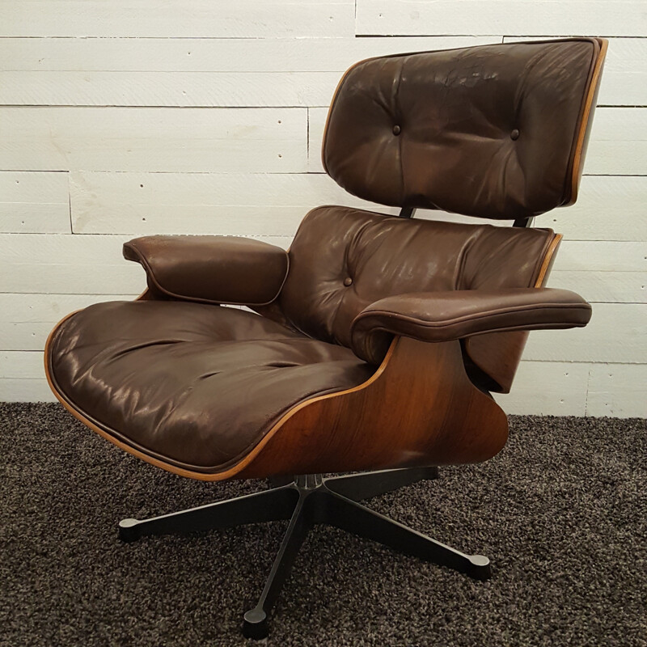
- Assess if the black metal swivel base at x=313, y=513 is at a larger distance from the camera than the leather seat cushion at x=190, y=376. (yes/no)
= yes
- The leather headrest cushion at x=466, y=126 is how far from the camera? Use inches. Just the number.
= 77.1
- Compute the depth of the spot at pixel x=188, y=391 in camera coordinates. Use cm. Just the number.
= 160.4
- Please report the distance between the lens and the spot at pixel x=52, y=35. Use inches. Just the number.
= 95.0
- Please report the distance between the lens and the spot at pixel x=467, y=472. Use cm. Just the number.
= 226.8
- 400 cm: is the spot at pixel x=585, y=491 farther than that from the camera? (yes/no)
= no
